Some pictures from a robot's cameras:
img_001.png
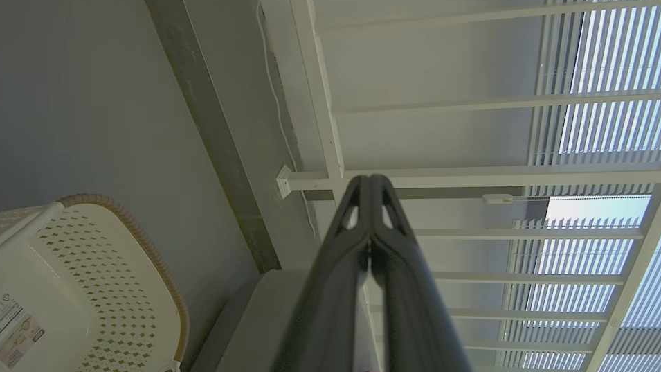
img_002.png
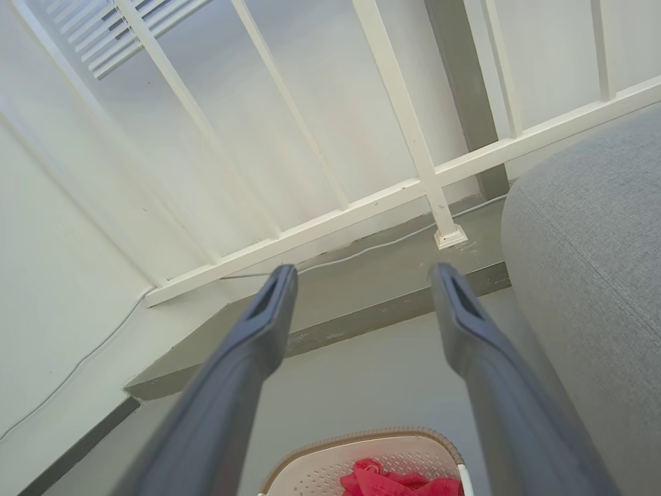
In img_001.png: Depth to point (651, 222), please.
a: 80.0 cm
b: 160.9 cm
a
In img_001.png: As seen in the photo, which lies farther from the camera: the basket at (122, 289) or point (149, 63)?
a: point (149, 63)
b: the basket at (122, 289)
a
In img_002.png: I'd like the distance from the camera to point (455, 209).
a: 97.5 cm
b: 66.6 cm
a
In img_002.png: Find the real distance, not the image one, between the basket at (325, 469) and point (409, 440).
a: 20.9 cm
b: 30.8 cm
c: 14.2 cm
c
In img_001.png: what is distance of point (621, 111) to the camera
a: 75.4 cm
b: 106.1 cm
a
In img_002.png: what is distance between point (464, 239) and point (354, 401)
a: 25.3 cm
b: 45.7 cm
b
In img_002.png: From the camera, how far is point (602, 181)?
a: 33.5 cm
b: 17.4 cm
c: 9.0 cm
a
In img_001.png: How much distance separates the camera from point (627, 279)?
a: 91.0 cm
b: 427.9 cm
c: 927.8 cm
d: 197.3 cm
a
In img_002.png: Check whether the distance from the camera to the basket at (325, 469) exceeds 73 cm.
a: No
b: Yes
a
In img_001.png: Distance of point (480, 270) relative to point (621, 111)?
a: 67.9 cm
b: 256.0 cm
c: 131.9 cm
a
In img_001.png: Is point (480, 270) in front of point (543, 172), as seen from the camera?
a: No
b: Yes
a
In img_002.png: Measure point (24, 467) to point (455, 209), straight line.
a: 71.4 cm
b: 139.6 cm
b
